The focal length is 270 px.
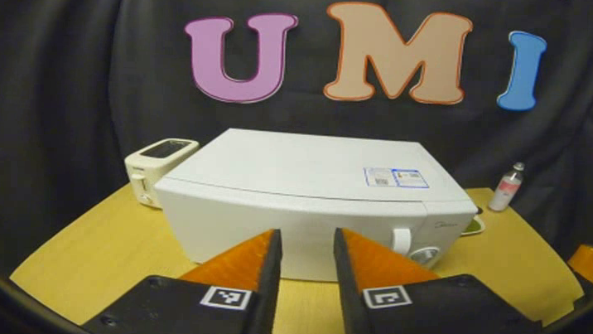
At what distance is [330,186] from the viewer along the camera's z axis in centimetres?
34.4

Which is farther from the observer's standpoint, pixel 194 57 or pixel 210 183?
pixel 194 57

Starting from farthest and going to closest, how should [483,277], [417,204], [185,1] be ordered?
[185,1] > [483,277] > [417,204]

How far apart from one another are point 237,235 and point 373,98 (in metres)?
0.477

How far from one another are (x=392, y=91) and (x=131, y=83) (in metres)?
0.773

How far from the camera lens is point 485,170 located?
656 mm

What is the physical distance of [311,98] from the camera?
2.077ft

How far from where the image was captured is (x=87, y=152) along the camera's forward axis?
66.5 cm

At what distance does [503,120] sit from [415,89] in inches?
11.75

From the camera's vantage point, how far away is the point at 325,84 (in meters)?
0.610

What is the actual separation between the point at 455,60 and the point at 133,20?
0.956m

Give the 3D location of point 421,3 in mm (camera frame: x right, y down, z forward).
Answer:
(304, -436, 467)

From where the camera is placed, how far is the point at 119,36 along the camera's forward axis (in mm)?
611

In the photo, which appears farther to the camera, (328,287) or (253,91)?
(253,91)

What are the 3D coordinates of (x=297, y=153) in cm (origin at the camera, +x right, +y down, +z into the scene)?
(0.2, -2.6, 45.9)

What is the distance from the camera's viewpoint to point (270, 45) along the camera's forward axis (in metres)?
0.588

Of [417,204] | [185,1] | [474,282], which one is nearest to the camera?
[474,282]

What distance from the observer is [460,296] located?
0.071 meters

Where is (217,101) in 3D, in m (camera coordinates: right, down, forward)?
(-0.224, -0.202, 0.695)

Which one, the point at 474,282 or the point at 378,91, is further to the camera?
the point at 378,91

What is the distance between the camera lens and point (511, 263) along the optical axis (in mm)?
414

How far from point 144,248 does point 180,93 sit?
0.494 metres

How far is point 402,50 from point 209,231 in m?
0.584
